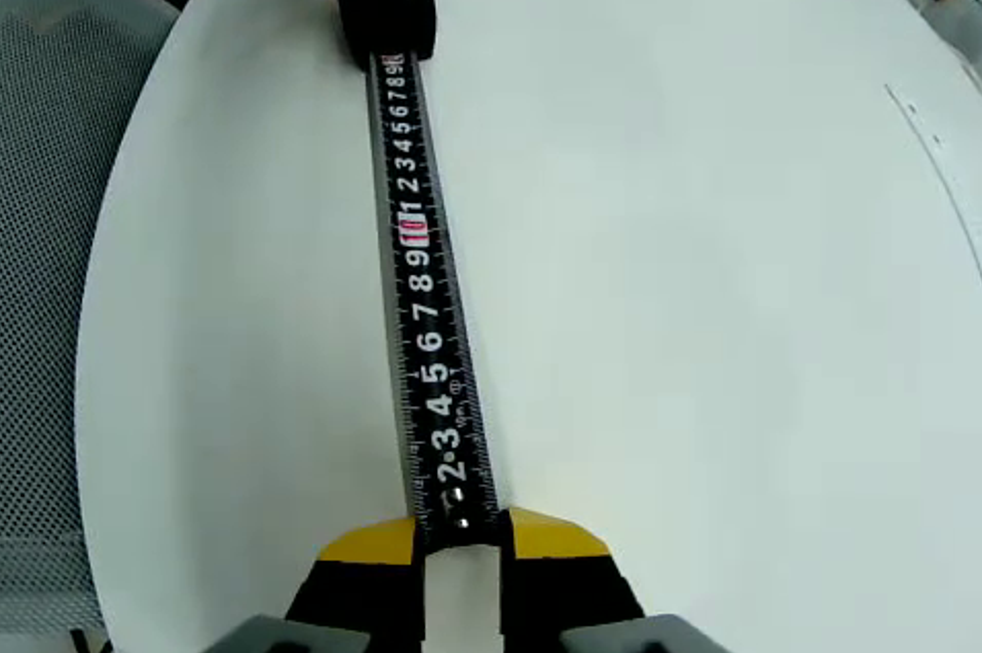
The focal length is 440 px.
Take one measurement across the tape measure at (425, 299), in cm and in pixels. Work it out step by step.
Actual span ≈ 2.3 cm
Opposite edges: (388, 306), (458, 294)
Span in the image = √((458 − 388)² + (306 − 294)²) = 71 px
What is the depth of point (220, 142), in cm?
17.7
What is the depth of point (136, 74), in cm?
22.0
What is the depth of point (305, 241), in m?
0.16
